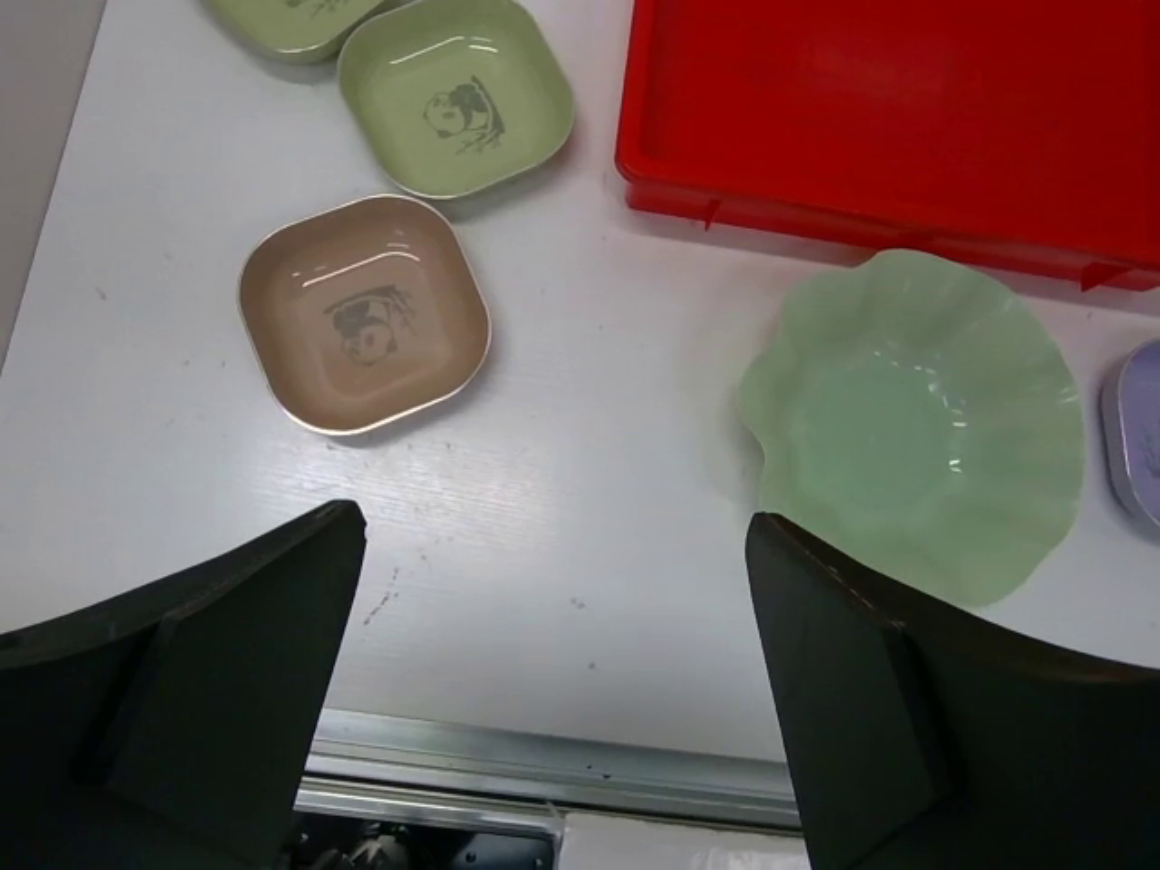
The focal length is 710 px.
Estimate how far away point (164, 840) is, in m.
0.08
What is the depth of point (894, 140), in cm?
53.6
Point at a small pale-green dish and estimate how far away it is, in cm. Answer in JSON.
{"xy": [912, 408], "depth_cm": 50.4}
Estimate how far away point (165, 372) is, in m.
0.46
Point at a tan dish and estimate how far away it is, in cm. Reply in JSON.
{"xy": [365, 312], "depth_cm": 47.6}
